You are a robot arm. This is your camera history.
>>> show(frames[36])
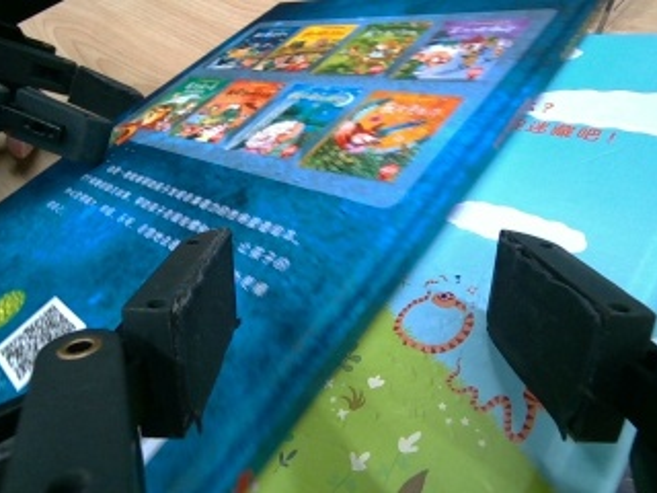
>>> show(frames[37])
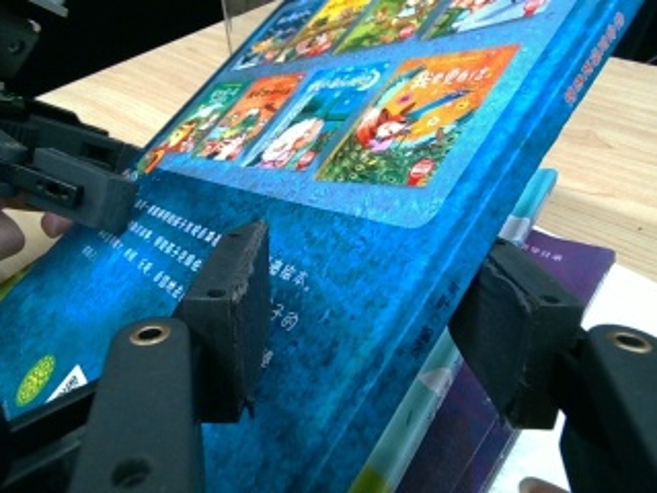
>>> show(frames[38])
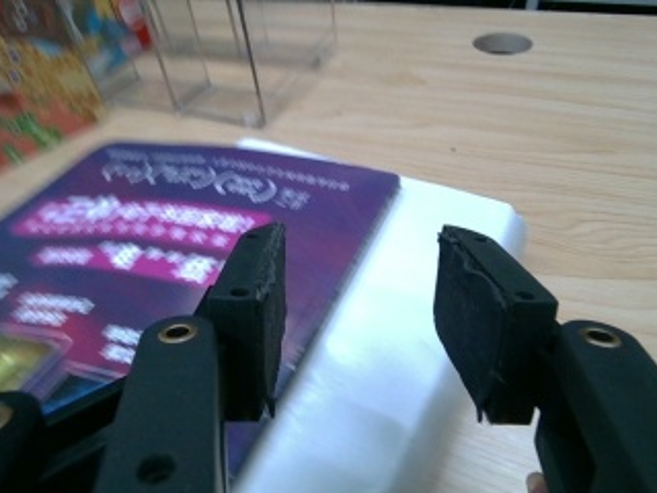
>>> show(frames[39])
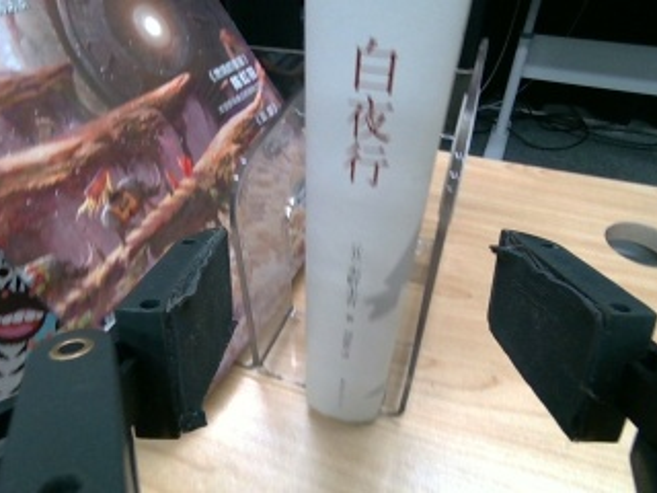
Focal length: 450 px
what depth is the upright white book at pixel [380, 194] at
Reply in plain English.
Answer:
The upright white book at pixel [380, 194] is at a depth of 13.8 cm.
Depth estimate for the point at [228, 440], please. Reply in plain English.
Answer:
The estimated depth of the point at [228, 440] from the camera is 21.8 cm.
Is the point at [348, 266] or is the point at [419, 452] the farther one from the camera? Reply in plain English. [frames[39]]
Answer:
Between the point at [419, 452] and the point at [348, 266], the one that lies farther from the camera is the point at [419, 452].
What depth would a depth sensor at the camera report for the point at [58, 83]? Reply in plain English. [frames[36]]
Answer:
The depth of the point at [58, 83] is 25.8 cm.
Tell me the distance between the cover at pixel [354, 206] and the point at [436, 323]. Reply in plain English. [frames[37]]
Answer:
The cover at pixel [354, 206] and the point at [436, 323] are 3.5 cm apart.
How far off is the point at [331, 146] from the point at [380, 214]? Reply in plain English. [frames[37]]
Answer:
Taking depth into account, the point at [380, 214] and the point at [331, 146] are 5.0 cm apart.
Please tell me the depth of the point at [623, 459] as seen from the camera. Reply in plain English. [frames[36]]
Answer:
The point at [623, 459] appears at a camera distance of 7.0 cm.
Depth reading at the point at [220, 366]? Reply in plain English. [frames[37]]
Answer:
The camera is separated from the point at [220, 366] by 7.1 cm.
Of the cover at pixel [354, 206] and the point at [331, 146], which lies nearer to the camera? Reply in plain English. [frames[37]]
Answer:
Depth-wise, of the cover at pixel [354, 206] and the point at [331, 146], the nearer is the cover at pixel [354, 206].
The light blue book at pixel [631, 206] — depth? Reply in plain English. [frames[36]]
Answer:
The light blue book at pixel [631, 206] has a depth from the camera of 11.7 cm.
